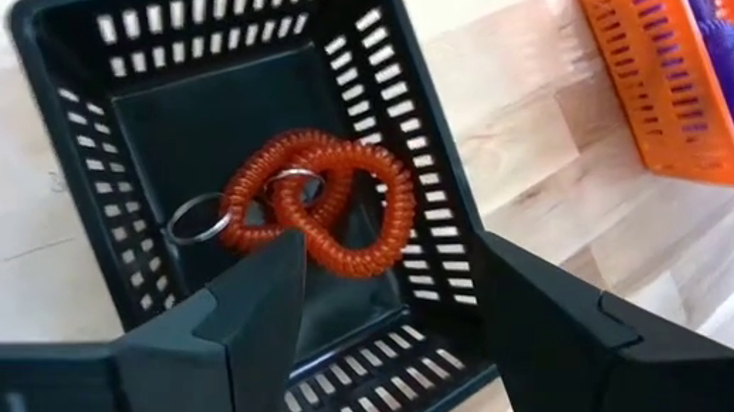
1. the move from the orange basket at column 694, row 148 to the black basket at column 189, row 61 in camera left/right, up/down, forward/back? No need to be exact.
Left by 241 mm, then up by 29 mm, then back by 63 mm.
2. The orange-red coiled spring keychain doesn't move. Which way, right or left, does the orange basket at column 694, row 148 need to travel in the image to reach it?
Left.
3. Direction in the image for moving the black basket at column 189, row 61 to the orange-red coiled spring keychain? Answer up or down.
Down.
